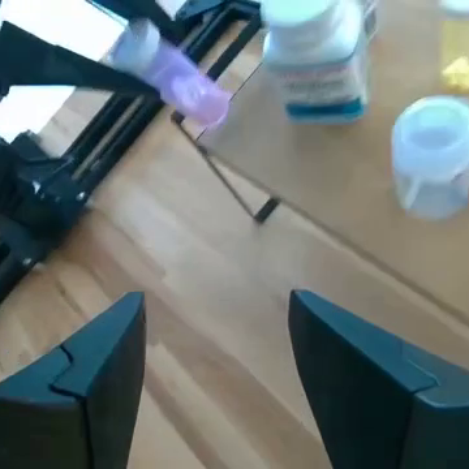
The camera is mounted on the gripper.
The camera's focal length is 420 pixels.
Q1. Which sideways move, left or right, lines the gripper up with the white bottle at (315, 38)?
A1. right

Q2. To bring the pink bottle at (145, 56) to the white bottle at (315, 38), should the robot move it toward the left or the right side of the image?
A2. right

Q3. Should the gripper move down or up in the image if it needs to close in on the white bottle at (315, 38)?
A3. up

